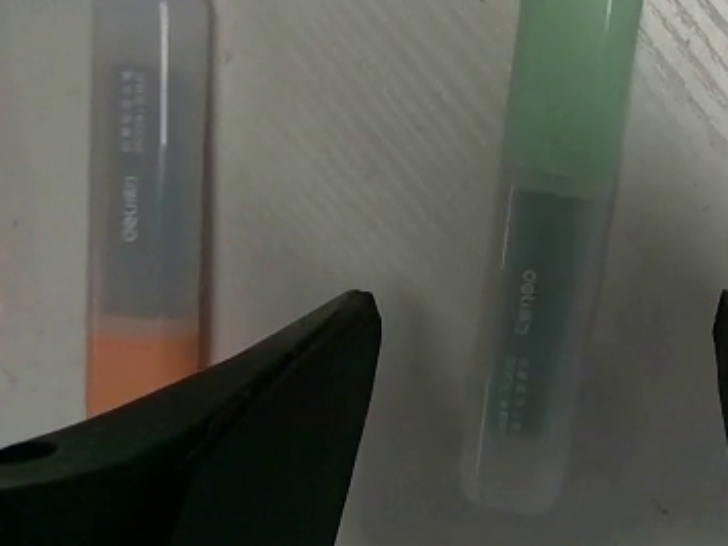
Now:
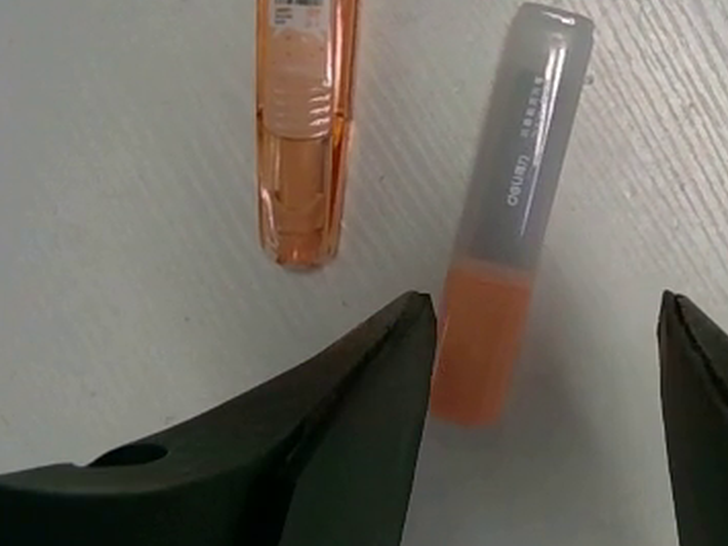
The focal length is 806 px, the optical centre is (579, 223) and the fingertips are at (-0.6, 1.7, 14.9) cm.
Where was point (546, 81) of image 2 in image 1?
[153, 72]
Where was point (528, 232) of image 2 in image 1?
[176, 270]
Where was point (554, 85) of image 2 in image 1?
[164, 75]
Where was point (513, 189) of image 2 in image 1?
[128, 221]
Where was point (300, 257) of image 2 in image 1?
out of view
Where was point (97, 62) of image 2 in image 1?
out of view
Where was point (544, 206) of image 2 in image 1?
[198, 231]
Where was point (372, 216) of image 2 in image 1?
[15, 271]
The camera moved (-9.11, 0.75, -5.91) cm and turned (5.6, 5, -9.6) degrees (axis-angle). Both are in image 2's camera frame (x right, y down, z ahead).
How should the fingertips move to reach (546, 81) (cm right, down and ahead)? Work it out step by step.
Match in image 1: (153, 72)
Lens distortion: small
With the camera's turn undone = (153, 72) rotated by (-5.6, -5, 9.6) degrees = (94, 70)
Disparity in x = 94 - 546 = -452 px
Pixels from centre = 94 - 579 = -485 px
Depth = (focal length * move right - pixels from centre * move ahead) / disparity = (806 * (-9.11) - (-485) * (-5.91)) / (-452) = (-7342.66 - 2866.35) / (-452) = -10209.01 / (-452) = 22.6 cm
Right of the camera = (x - centre x) * depth / focal length = (546 - 579) * 22.6 / 806 = -0.9 cm
Down from the camera = (y - centre y) * depth / focal length = (81 - 223) * 22.6 / 806 = -4.0 cm
From the fingertips = (right, down, depth) - fingertips = (-0.9, -4.0, 22.6) - (-0.6, 1.7, 14.9) = (-0.3, -5.7, 7.7) cm
Would closing now pinch that exact spot? no
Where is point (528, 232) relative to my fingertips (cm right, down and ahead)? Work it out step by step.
Match in image 1: (176, 270)
Lens distortion: small
With the camera's turn undone = (176, 270) rotated by (-5.6, -5, 9.6) degrees = (72, 276)
Disparity in x = 72 - 528 = -456 px
Pixels from centre = 72 - 579 = -507 px
Depth = (focal length * move right - pixels from centre * move ahead) / disparity = (806 * (-9.11) - (-507) * (-5.91)) / (-456) = (-7342.66 - 2996.37) / (-456) = -10339.03 / (-456) = 22.7 cm
Right of the camera = (x - centre x) * depth / focal length = (528 - 579) * 22.7 / 806 = -1.4 cm
Down from the camera = (y - centre y) * depth / focal length = (232 - 223) * 22.7 / 806 = 0.3 cm
From the fingertips = (right, down, depth) - fingertips = (-1.4, 0.3, 22.7) - (-0.6, 1.7, 14.9) = (-0.8, -1.4, 7.8) cm
Would closing now pinch that exact spot? no
